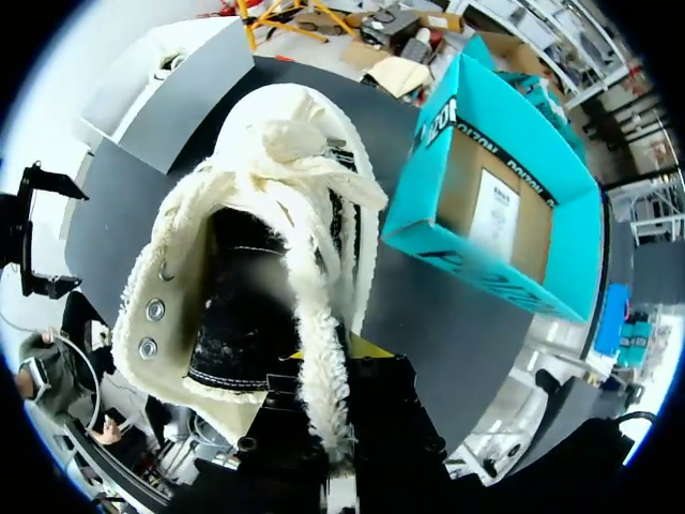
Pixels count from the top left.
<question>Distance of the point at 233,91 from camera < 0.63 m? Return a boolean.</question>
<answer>True</answer>
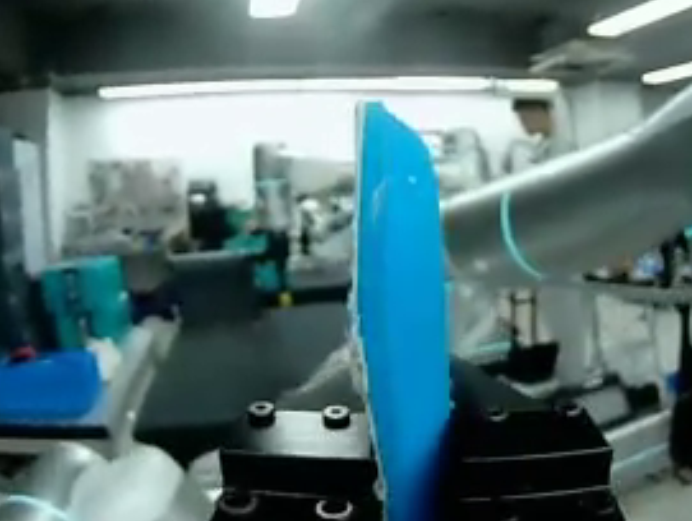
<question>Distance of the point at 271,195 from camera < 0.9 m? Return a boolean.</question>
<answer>False</answer>
